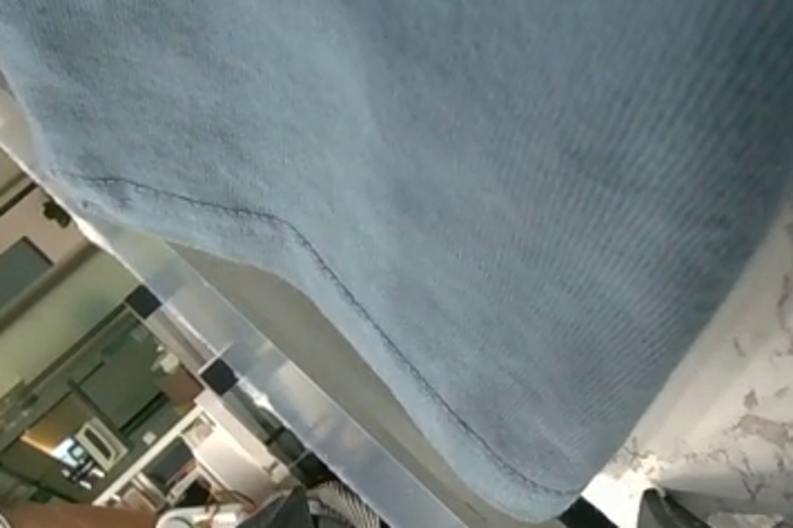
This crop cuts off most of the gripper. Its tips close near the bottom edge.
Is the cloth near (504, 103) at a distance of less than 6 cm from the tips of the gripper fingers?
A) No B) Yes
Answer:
A)
